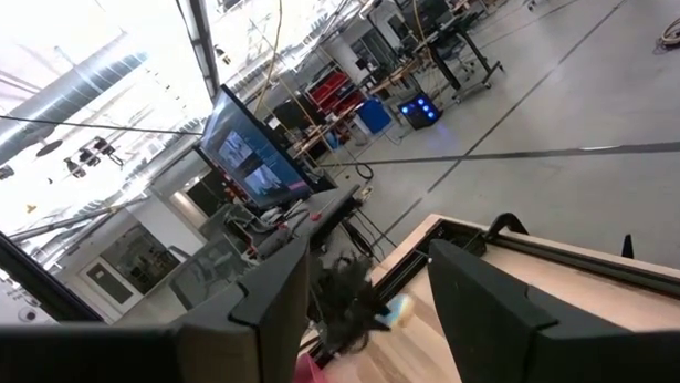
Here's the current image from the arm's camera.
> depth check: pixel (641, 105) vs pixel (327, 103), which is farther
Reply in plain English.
As for pixel (641, 105) and pixel (327, 103), the farther away is pixel (327, 103).
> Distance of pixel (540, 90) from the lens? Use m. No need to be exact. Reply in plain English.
By my estimate, pixel (540, 90) is 3.9 meters from the camera.
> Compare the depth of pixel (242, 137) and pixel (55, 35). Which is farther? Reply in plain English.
Between pixel (242, 137) and pixel (55, 35), the more distant from the lens is pixel (55, 35).
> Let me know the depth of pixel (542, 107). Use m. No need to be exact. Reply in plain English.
The range from the camera to pixel (542, 107) is 3.5 meters.
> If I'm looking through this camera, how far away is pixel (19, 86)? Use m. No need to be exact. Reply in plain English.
The depth at pixel (19, 86) is 3.1 meters.
